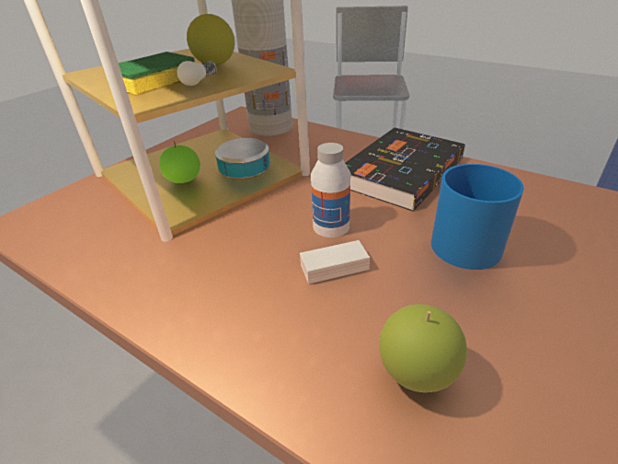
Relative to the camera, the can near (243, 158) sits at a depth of 61 cm.
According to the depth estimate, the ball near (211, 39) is 55 cm from the camera.
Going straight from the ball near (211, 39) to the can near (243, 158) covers 17 cm.
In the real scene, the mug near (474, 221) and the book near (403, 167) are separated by 21 cm, point to point.
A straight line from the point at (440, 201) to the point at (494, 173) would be 8 cm long.
